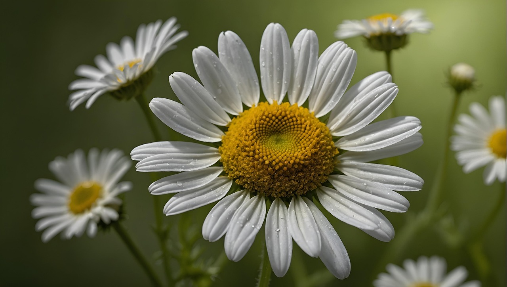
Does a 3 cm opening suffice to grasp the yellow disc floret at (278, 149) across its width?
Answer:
Yes
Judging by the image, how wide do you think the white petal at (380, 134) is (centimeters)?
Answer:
Around 0.3 cm
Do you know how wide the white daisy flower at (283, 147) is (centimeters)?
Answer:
Around 3.8 cm
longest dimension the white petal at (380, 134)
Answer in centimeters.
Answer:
Around 1.2 cm
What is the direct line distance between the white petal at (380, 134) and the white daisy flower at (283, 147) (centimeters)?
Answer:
Around 1.3 cm
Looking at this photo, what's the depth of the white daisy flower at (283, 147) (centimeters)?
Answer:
Around 8.8 cm
